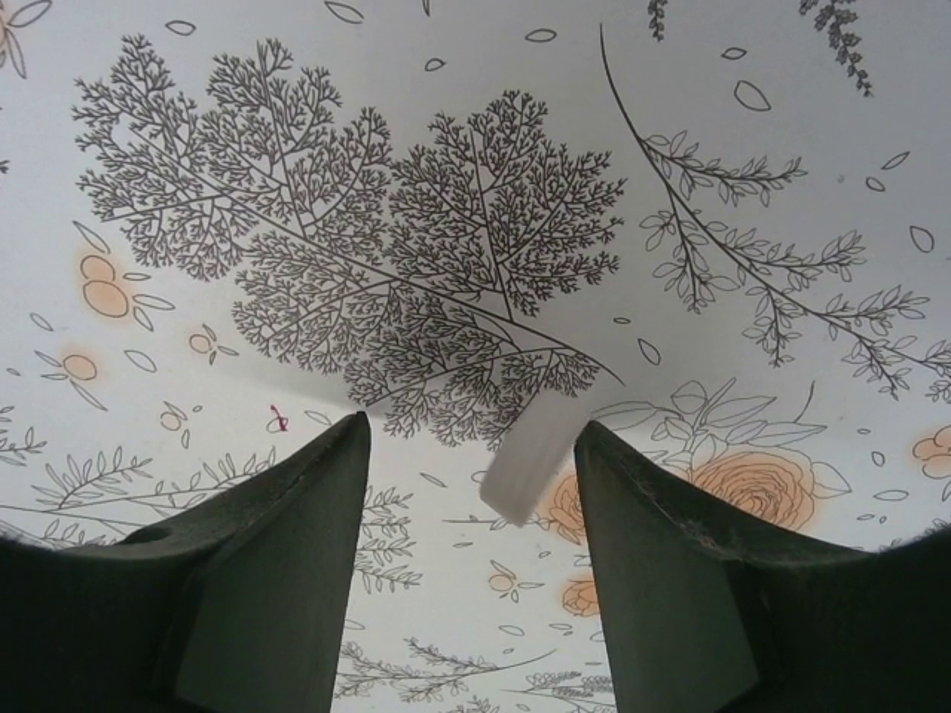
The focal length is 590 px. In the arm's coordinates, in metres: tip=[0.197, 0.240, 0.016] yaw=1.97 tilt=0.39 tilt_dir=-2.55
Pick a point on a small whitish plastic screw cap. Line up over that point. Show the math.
Small whitish plastic screw cap: at (535, 447)
Where the gripper would land: (474, 414)
Error right in the picture ≈ 0.017 m
Error up in the picture ≈ -0.009 m
Picture right, in the arm's axes = (cos(yaw), sin(yaw)) = (cos(1.97), sin(1.97)) = (-0.389, 0.921)
Picture up, in the arm's axes = (-sin(yaw), cos(yaw)) = (-0.921, -0.389)
Move = error right × picture right + error up × picture up = 0.017 × (-0.389, 0.921) + (-0.009) × (-0.921, -0.389) = (0.002, 0.019) m
New position = tip + move = (0.197, 0.240) + (0.002, 0.019) = (0.199, 0.259) m
Distance to move = √(0.002² + 0.019²) = 0.019 m
Already lined up (within 0.02 m)? 0.019 < 0.02, so yes
